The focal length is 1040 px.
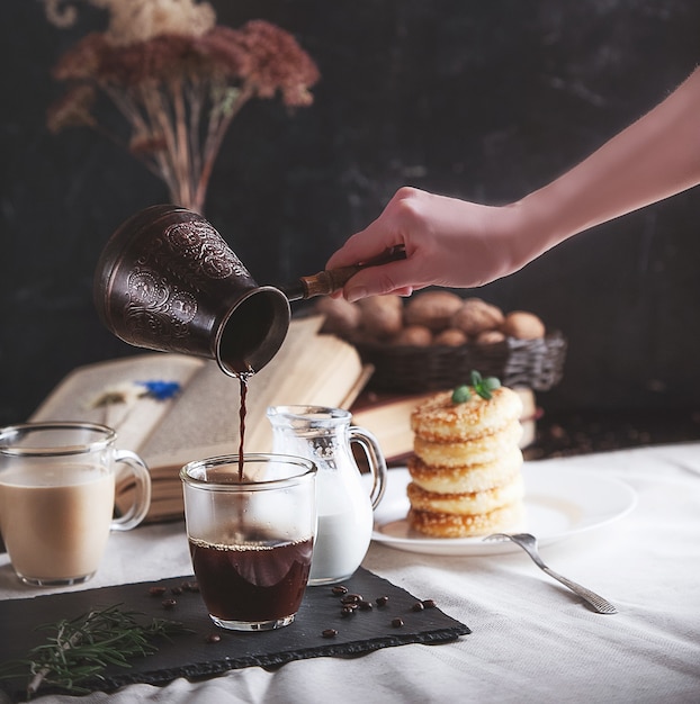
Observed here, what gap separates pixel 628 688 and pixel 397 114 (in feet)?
7.99

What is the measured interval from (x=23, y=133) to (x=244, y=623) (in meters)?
2.31

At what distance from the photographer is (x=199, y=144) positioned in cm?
325

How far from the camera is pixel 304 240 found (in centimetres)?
333

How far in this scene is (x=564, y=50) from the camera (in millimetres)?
3264

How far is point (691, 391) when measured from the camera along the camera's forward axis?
343cm

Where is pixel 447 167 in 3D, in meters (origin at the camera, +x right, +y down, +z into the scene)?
(0.31, -0.59, 3.31)

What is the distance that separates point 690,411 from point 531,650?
7.03ft

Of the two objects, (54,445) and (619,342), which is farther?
(619,342)

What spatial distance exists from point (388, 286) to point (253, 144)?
6.13 feet

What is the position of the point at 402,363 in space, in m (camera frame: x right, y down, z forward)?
(0.13, 0.03, 2.48)

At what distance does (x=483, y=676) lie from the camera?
1.18m

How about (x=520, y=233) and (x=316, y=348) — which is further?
(x=316, y=348)

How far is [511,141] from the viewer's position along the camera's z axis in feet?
10.8

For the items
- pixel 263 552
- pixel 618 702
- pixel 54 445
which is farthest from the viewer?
pixel 54 445

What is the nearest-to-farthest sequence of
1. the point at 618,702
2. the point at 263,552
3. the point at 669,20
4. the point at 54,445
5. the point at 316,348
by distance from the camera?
the point at 618,702, the point at 263,552, the point at 54,445, the point at 316,348, the point at 669,20

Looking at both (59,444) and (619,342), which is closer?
(59,444)

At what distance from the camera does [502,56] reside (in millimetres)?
3260

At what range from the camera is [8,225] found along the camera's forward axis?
324 centimetres

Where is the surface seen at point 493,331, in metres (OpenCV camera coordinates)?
(0.36, -0.05, 2.62)

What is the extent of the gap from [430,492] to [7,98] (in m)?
2.10

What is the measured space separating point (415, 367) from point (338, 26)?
131cm

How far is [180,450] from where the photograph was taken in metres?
2.02
